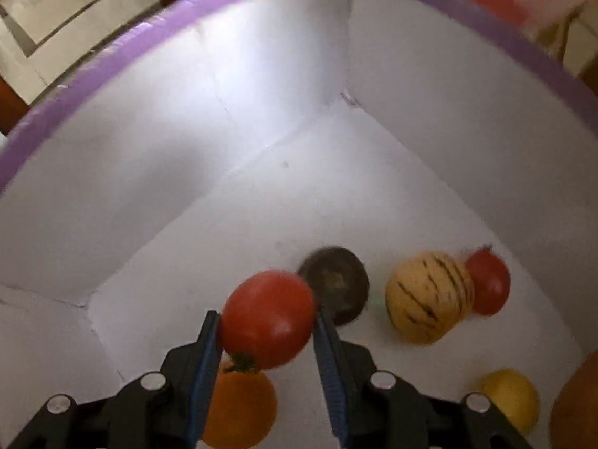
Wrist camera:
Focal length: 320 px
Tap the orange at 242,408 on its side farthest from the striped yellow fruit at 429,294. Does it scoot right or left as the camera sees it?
right
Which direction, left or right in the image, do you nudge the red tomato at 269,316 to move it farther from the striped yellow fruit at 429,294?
left
